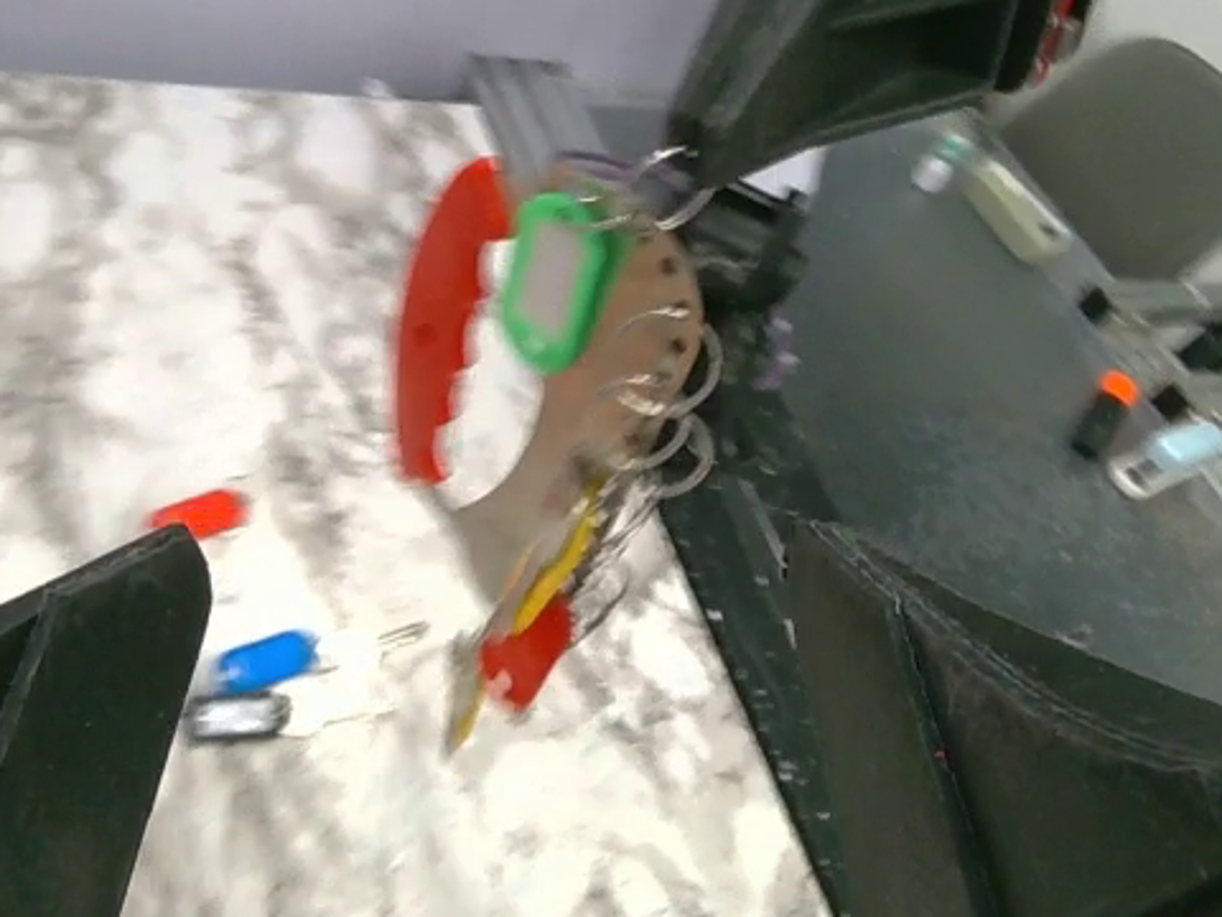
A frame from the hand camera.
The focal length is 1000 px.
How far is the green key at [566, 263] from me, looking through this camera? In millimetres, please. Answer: Approximately 214mm.
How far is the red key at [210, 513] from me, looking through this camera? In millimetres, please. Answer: Approximately 495mm.
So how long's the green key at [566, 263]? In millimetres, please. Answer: Approximately 38mm.
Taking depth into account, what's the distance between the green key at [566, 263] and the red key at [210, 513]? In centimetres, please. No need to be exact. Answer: Approximately 34cm.
